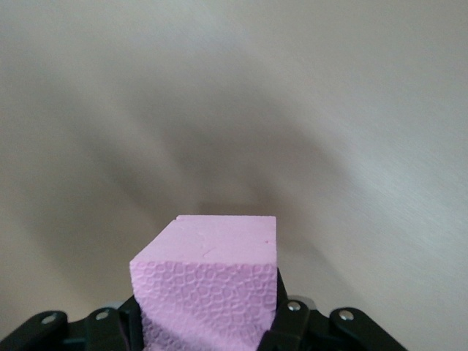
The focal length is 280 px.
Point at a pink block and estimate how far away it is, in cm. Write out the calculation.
Location: (203, 278)
Opposite edges: (132, 283), (276, 283)
Apparent size = 276 - 132 = 144 px
Real size ≈ 5.8 cm
Distance = focal length · real size / apparent size = 280 · 5.8 / 144 = 11.3 cm
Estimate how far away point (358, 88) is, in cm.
19.5
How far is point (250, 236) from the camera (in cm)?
13.8
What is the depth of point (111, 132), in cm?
25.0
